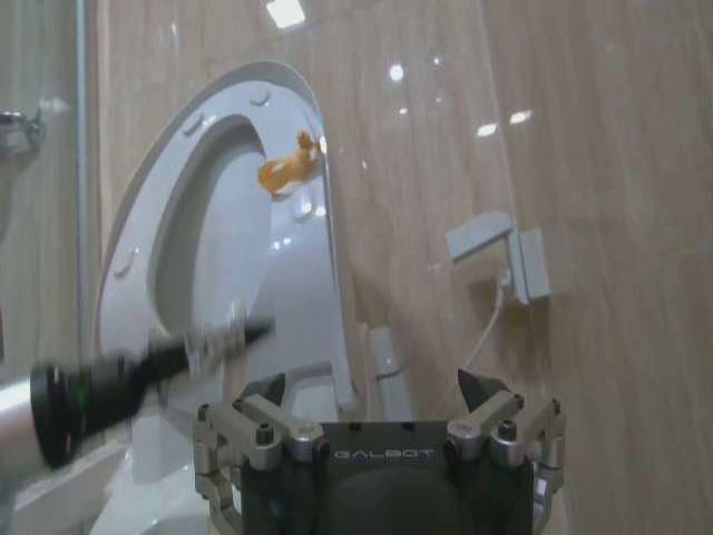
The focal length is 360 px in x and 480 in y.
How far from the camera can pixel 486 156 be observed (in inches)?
27.38

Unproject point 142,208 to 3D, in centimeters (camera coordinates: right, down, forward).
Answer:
(-34.7, -7.6, 57.8)

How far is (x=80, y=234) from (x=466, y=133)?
949 millimetres

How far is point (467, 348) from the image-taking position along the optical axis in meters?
0.692

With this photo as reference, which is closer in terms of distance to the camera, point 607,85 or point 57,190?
point 607,85

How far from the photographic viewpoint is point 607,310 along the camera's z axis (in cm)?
36.7

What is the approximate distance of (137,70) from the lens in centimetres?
103.2

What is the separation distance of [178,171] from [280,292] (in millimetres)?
279

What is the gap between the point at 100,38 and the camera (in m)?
1.077

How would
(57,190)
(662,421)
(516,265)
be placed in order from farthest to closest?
(57,190), (516,265), (662,421)

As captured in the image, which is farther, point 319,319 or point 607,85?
point 319,319

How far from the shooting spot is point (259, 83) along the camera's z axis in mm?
604

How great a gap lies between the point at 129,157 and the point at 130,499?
761mm

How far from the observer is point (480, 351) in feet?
2.164

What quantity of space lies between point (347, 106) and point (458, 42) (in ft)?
0.824

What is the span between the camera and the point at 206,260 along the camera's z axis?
0.584 m

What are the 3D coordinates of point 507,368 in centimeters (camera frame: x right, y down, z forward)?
(26.4, 12.7, 63.9)

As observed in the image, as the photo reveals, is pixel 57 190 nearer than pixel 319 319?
No

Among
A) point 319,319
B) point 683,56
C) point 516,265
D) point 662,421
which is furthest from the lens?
point 516,265

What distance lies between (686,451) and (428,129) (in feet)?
1.887

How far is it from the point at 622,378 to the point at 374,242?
49.4cm

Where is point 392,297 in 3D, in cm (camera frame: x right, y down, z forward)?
(7.2, 3.9, 77.1)

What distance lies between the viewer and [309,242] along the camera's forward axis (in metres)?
0.450
